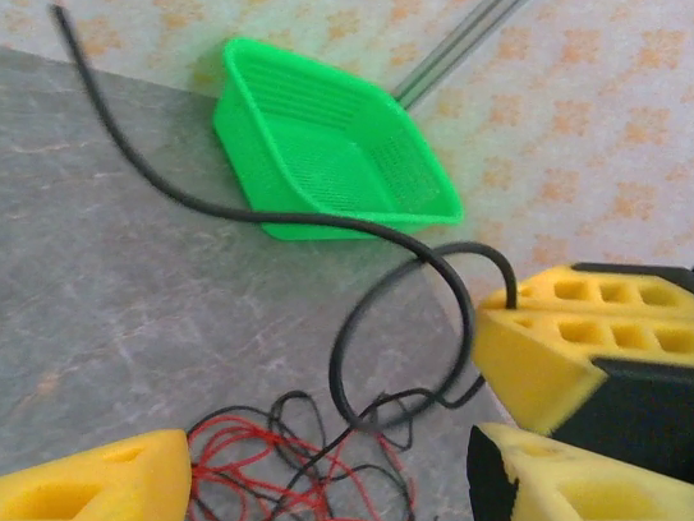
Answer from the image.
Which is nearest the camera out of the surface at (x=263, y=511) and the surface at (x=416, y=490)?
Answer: the surface at (x=263, y=511)
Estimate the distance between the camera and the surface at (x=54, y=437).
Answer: ~320 millimeters
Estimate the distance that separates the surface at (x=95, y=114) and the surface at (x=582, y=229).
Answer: ~624 millimeters
